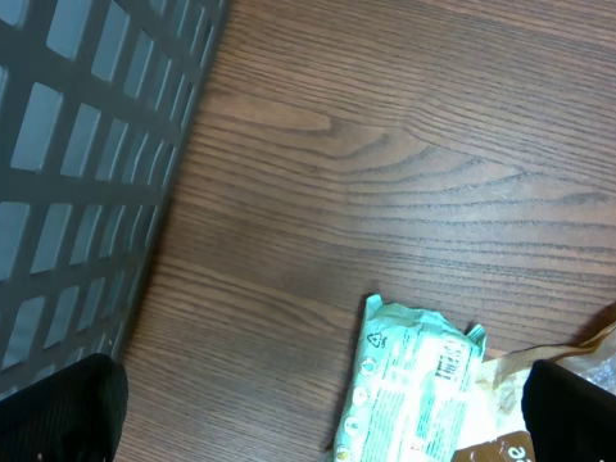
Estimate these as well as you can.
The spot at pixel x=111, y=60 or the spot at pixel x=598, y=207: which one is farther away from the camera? From the camera's viewpoint, the farther of the spot at pixel x=111, y=60 and the spot at pixel x=598, y=207 is the spot at pixel x=598, y=207.
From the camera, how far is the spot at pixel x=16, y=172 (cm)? The depth of the spot at pixel x=16, y=172 is 14.1 cm.
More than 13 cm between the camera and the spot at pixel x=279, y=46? yes
